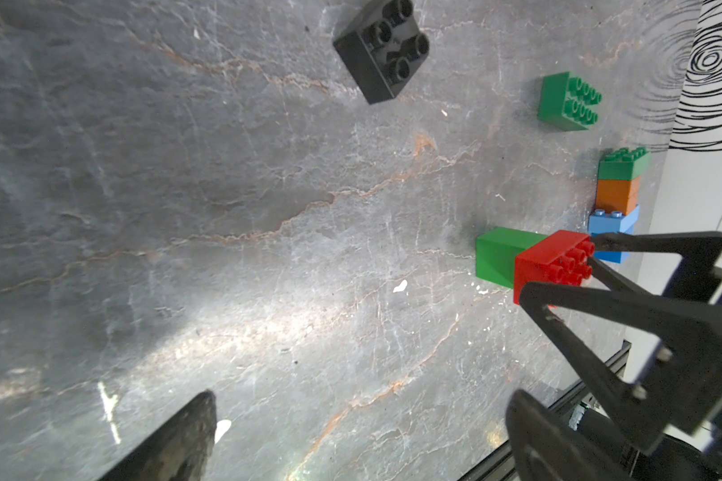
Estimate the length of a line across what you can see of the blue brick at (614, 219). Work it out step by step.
Actual size: about 5.9 cm
Opposite edges: (588, 223), (638, 217)
Apparent size = sqrt((638 - 588)^2 + (223 - 217)^2) = 50 px
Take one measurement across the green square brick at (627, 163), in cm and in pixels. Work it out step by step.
Actual size: about 5.7 cm
Opposite edges: (599, 163), (649, 163)
Apparent size = 649 - 599 = 50 px
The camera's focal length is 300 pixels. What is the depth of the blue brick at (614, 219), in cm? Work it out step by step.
Depth = focal length * actual size / apparent size = 300 * 5.9 / 50 = 35.4 cm
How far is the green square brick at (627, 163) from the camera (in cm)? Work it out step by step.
Depth = focal length * actual size / apparent size = 300 * 5.7 / 50 = 34.2 cm
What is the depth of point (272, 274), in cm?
13.7
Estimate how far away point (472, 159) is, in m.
0.210
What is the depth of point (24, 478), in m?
0.098
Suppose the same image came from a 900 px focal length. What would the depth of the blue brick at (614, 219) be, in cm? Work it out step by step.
Depth = focal length * actual size / apparent size = 900 * 5.9 / 50 = 106.2 cm
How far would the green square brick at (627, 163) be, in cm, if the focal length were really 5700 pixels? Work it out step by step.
Depth = focal length * actual size / apparent size = 5700 * 5.7 / 50 = 649.8 cm
